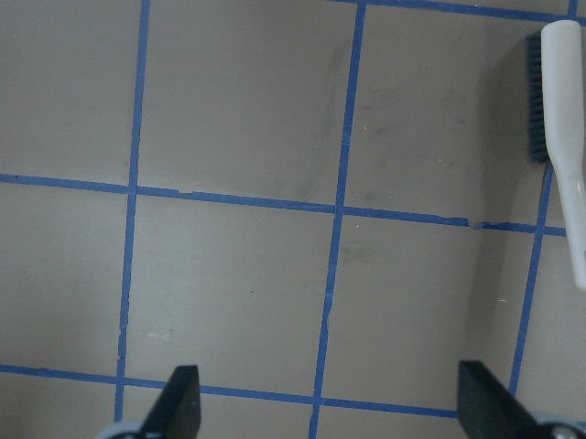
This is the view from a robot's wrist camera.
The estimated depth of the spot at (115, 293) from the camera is 515 millimetres.
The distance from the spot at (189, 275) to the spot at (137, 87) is 229 millimetres.
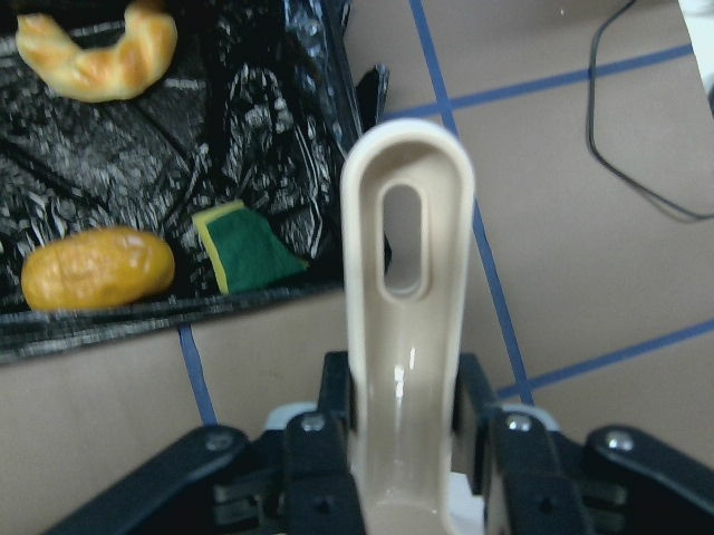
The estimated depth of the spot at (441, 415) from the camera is 152 millimetres.
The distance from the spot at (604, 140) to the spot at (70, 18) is 447 millimetres.
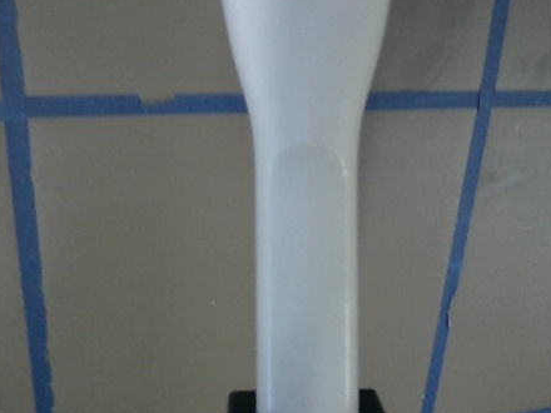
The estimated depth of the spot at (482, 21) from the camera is 311 millimetres.
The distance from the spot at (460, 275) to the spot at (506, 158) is 78 millimetres.
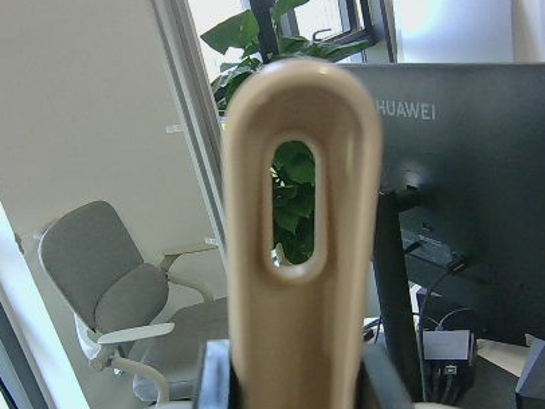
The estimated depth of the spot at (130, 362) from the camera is 1573 millimetres.
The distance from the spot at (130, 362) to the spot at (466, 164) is 1134 millimetres.
